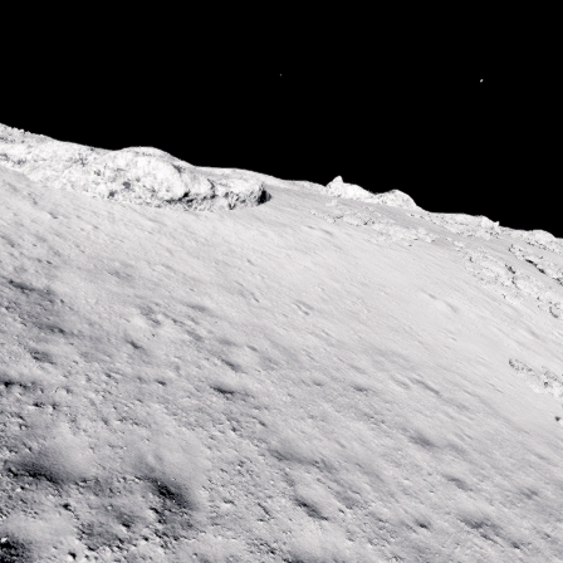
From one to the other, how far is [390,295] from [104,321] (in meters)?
12.9

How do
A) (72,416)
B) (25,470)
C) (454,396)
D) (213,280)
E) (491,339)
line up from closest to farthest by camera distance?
(25,470), (72,416), (454,396), (213,280), (491,339)

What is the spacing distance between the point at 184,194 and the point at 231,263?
6348 mm

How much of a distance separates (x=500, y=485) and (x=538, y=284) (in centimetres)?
2110

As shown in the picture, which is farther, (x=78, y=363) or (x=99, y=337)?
(x=99, y=337)

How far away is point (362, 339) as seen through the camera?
14555mm

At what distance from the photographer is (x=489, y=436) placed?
11279mm

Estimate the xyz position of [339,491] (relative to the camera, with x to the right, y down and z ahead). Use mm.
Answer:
(1128, 3895, 7622)

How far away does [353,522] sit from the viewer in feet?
23.1

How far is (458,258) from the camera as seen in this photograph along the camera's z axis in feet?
89.2

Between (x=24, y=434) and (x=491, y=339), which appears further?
(x=491, y=339)

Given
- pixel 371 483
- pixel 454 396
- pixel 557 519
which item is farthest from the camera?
pixel 454 396

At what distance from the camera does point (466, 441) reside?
10.7 metres

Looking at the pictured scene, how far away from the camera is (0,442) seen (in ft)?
20.6

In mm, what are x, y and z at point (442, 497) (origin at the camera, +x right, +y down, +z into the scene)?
(3457, 4551, 8471)

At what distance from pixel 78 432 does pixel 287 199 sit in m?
25.1

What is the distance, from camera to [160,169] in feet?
68.6

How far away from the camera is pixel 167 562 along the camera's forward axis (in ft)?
17.8

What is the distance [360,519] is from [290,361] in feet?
16.4

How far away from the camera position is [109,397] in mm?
7963

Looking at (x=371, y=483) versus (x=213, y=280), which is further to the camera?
(x=213, y=280)

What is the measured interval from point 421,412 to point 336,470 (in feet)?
14.1

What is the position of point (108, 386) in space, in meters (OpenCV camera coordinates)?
(-3.27, 2.00, 8.25)
